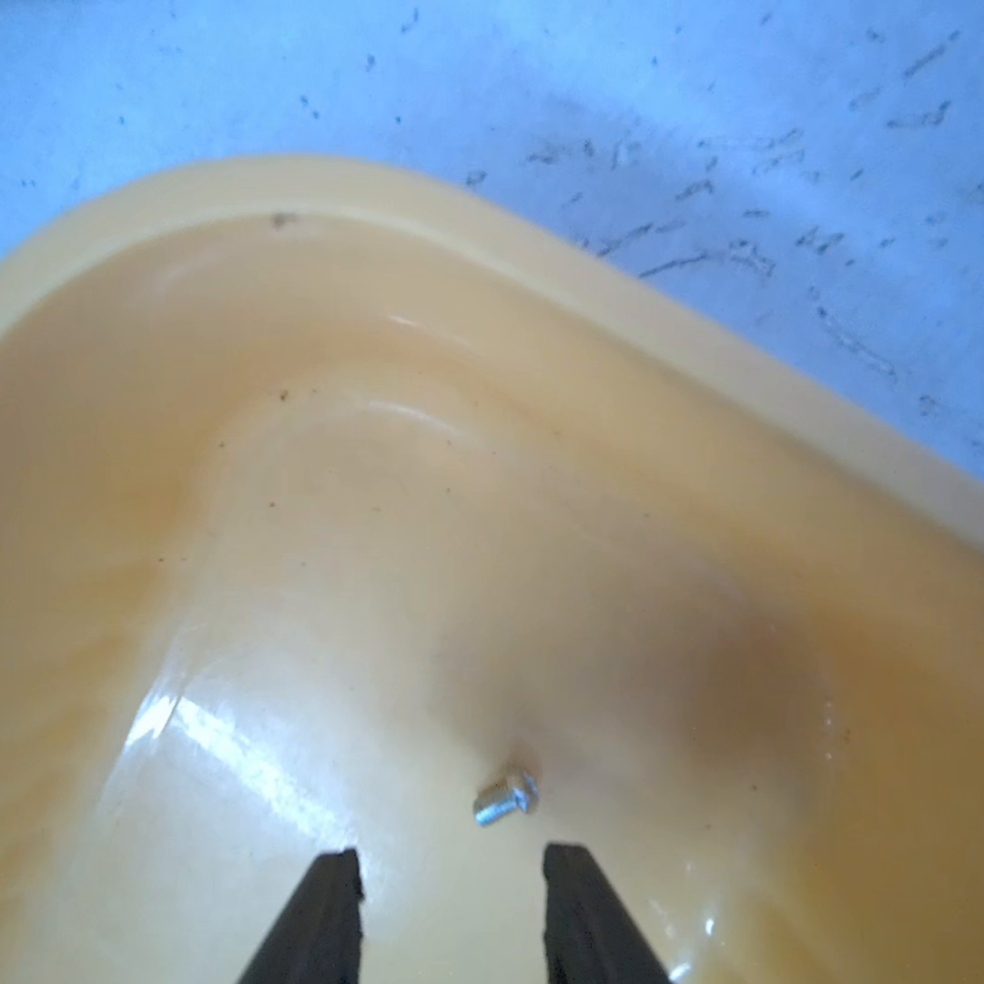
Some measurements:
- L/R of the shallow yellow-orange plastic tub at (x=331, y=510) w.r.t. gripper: Left
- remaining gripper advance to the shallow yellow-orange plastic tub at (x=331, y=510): 6 centimetres
